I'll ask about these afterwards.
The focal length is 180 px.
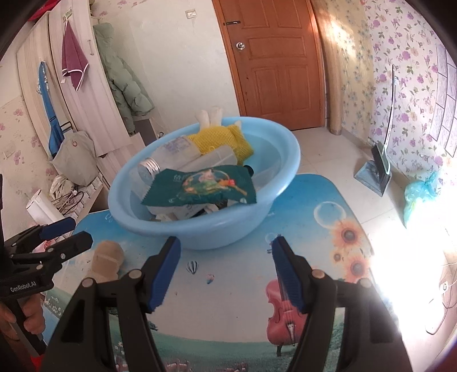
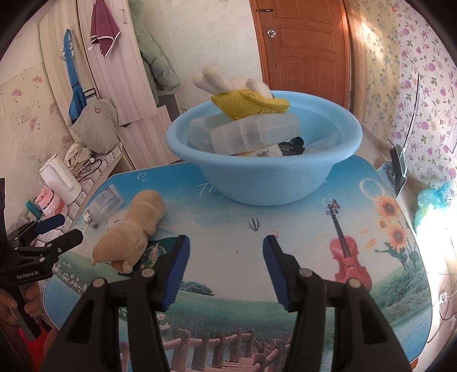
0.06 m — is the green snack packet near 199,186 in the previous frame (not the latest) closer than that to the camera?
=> Nope.
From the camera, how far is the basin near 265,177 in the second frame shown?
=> The depth is 0.154 m.
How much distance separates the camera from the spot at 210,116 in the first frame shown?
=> Roughly 0.274 m from the viewpoint.
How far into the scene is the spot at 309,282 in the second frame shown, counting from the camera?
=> Its depth is about 0.063 m.
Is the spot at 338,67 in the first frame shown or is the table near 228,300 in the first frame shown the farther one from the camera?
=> The spot at 338,67 in the first frame shown, it's more distant.
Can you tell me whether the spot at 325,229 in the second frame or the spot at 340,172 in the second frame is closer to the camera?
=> The nearer one is the spot at 325,229 in the second frame.
